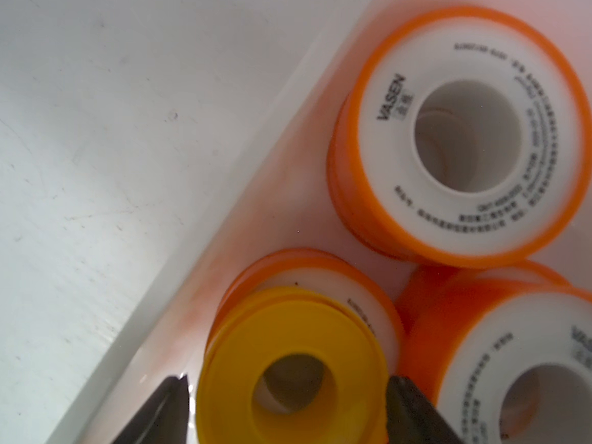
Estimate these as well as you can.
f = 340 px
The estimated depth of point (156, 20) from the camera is 13.9 centimeters.
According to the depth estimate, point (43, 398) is 13.5 centimeters from the camera.
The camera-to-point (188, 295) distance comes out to 13.9 centimeters.
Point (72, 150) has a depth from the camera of 13.6 centimeters.
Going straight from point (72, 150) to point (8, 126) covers 2.7 centimeters.
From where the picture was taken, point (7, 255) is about 13.3 centimeters away.
